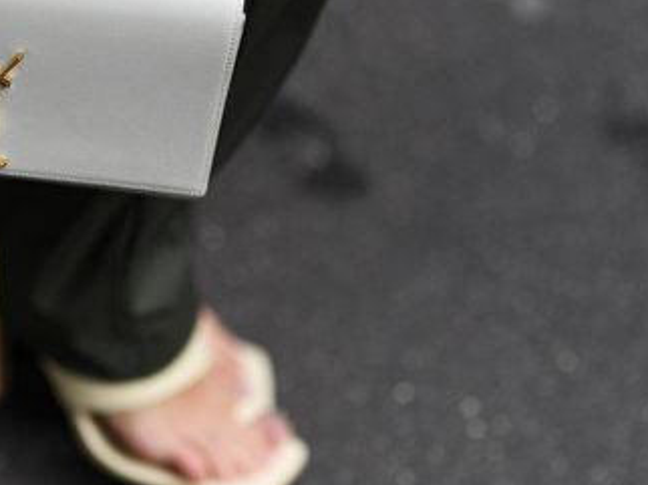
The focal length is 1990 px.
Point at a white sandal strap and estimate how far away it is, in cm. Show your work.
Location: (133, 387)
Edges: (59, 397), (210, 363)
Apparent span = sqrt((210 - 59)**2 + (397 - 363)**2) = 155 px
Real span ~ 9.8 cm
Distance from the camera = focal length * real span / apparent span = 1990 * 9.8 / 155 = 125.8 cm
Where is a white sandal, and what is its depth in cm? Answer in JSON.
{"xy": [153, 393], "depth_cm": 126.5}
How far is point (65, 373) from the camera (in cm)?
126.2
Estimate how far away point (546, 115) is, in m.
1.651
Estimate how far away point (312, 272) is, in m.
1.489
